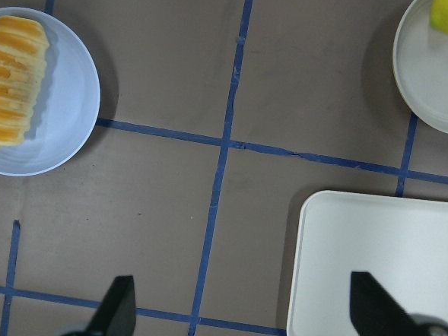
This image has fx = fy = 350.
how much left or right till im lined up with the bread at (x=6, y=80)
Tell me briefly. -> It comes to 245 millimeters to the left.
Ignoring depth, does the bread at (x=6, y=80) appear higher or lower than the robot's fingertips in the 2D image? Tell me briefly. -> The bread at (x=6, y=80) is higher in the 2D image.
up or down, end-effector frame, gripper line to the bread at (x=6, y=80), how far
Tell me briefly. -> 112 millimeters up relative to the gripper axis.
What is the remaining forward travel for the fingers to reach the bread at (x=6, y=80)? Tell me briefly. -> 248 millimeters or so.
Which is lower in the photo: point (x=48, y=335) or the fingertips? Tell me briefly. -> In the photo, point (x=48, y=335) appears lower than the fingertips.
